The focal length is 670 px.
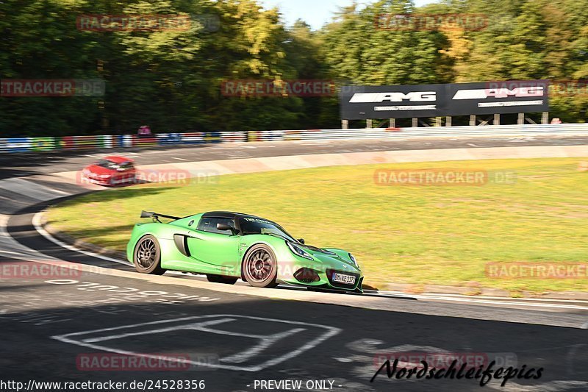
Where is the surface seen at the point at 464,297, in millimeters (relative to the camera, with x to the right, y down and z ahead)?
(3173, 1892, 12461)

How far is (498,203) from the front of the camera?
24156 mm

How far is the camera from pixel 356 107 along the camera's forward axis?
54.7 metres

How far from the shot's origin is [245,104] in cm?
6194

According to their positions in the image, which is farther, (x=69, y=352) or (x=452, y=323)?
(x=452, y=323)

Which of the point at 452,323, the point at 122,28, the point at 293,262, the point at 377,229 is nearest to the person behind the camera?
the point at 452,323

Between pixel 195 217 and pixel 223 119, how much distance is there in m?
50.4

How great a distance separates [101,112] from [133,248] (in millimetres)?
45331

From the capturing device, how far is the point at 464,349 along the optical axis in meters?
6.99

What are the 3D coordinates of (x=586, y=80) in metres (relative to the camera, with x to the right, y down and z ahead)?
(27.79, -10.98, 63.56)

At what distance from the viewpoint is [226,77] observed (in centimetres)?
6044

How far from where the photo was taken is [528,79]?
6359 cm

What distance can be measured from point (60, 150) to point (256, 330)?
39.2 meters

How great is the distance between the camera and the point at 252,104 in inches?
2431

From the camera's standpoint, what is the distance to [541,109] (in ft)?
178

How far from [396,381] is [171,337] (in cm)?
259

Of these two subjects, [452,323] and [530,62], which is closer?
[452,323]

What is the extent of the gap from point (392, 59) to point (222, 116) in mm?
17063

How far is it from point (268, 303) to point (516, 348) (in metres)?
3.60

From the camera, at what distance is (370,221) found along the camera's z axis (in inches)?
832

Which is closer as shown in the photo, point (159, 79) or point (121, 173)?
point (121, 173)

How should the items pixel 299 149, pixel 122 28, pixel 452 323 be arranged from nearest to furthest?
pixel 452 323
pixel 299 149
pixel 122 28

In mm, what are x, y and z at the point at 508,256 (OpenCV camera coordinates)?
(5033, 1416, 15695)
